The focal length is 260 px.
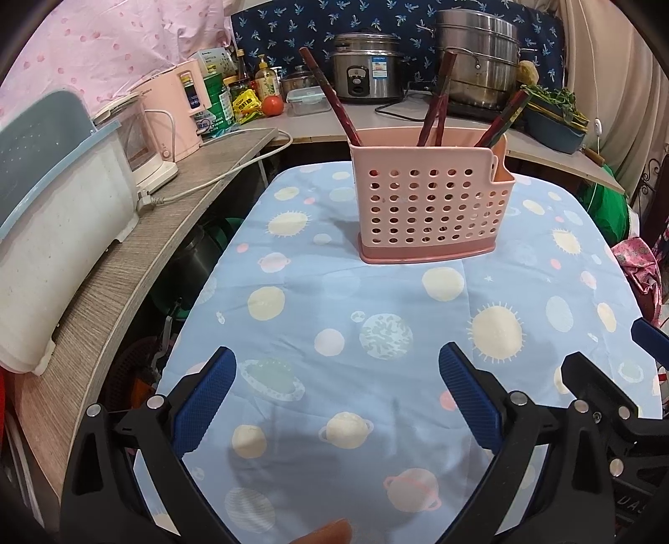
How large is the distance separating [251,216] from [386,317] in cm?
29.0

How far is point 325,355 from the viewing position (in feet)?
0.788

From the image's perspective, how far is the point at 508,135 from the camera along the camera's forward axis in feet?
1.720

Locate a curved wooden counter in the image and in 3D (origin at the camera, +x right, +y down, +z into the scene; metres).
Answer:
(124,260), at (-0.303, -0.016, 0.278)

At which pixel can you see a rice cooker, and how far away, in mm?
(368, 62), 595 mm

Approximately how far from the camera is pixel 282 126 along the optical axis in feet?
2.072

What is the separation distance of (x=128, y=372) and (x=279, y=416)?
1.655ft

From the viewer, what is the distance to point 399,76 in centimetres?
66.0

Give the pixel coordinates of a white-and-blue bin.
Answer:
[51, 234]

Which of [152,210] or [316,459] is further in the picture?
[152,210]

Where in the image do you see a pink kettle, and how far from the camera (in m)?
[183,108], 0.453 m

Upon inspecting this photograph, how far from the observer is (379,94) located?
67.9 centimetres

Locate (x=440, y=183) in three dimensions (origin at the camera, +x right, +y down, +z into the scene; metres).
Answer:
(0.102, -0.085, 0.225)

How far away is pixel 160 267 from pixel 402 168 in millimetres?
305

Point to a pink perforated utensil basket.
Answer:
(431, 210)

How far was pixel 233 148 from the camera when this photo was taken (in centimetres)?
48.7

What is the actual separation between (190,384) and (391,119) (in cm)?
72.3

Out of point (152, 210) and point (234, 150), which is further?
point (234, 150)

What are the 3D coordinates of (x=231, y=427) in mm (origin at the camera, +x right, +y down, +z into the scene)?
(-98, 148, 196)

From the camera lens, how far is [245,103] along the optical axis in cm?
74.0

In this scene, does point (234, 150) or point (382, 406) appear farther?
point (234, 150)

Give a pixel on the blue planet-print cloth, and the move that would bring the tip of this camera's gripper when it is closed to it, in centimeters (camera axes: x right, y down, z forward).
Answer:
(376, 301), offset (4.5, -0.2, 14.4)

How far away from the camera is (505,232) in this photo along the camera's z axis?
315mm
